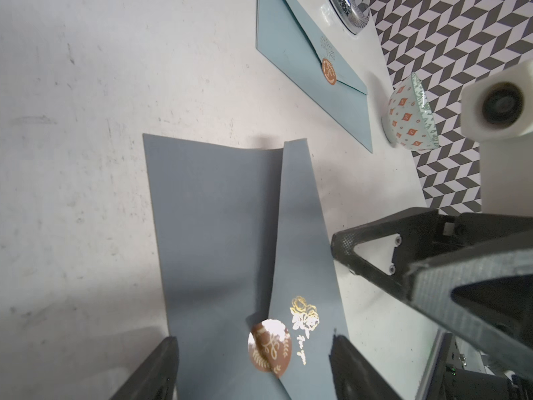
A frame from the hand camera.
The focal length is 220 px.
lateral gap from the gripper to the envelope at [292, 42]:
right: 0.05 m
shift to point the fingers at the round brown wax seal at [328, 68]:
right: 0.10 m / up: 0.11 m
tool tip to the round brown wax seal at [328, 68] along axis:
0.25 m
